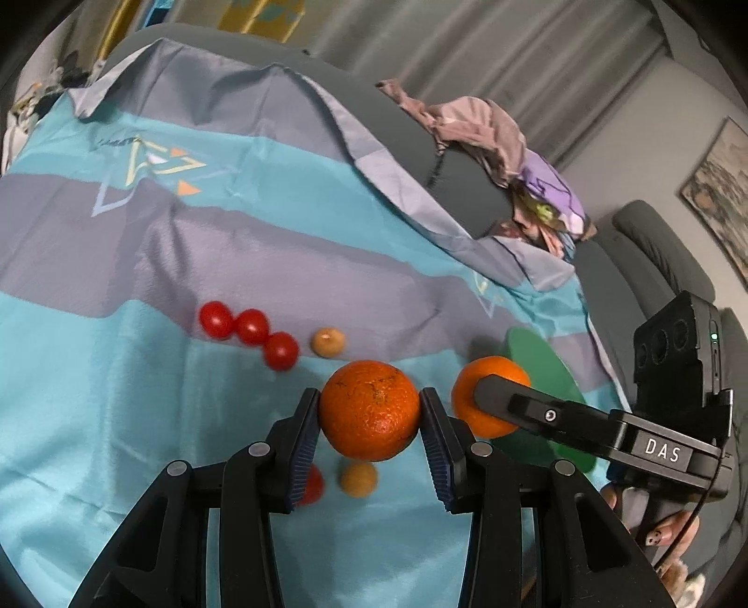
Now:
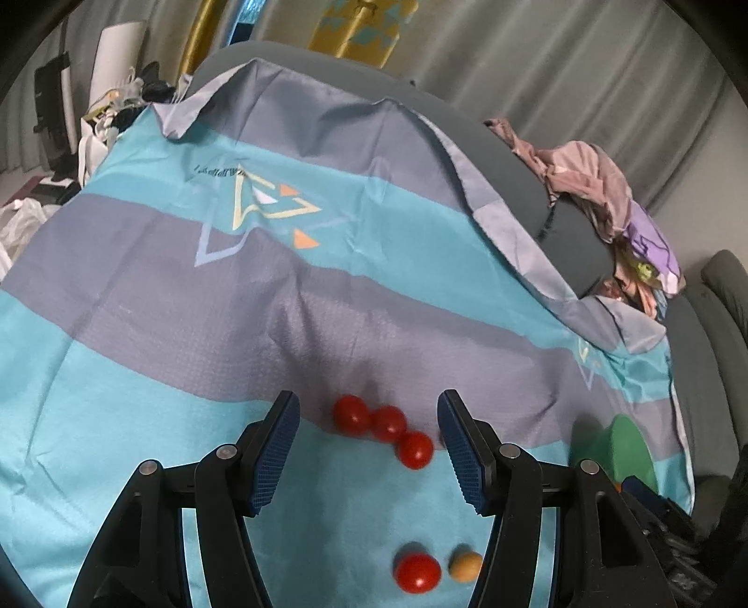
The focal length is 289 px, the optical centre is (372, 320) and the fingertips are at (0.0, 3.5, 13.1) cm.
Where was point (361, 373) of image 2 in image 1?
[229, 286]
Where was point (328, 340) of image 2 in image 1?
[200, 261]
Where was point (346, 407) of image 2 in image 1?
[209, 310]
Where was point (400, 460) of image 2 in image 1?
[265, 362]
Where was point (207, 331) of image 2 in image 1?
[97, 266]
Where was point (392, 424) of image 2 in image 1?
[253, 324]
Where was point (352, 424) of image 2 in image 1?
[214, 326]
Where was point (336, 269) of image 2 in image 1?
[212, 207]
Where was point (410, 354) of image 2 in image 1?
[279, 270]
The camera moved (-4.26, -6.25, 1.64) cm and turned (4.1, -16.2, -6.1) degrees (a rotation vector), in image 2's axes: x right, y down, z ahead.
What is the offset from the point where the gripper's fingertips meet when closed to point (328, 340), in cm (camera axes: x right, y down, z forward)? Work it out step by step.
In image 1: (200, 261)
Lens distortion: too large to triangulate
Depth by eye ≈ 21.9 cm
Right of the camera = (x − centre x) × depth ÷ focal length = (328 − 372) × 21.9 ÷ 289 = -3.3 cm
Down from the camera = (y − centre y) × depth ÷ focal length = (340 − 320) × 21.9 ÷ 289 = 1.5 cm
Offset = (right, down, depth) − fingertips = (-3.3, 1.5, 21.9) − (0.0, 3.5, 13.1) = (-3.3, -2.0, 8.8) cm
Is that point where the fingertips would close? no
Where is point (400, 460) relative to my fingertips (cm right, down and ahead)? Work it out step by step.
In image 1: (265, 362)
Lens distortion: too large to triangulate
Depth by eye ≈ 19.3 cm
Right of the camera ≈ 2.0 cm
Down from the camera ≈ 10.2 cm
Offset = (right, down, depth) − fingertips = (2.0, 10.2, 19.3) − (0.0, 3.5, 13.1) = (2.0, 6.7, 6.2) cm
Is that point where the fingertips would close? no
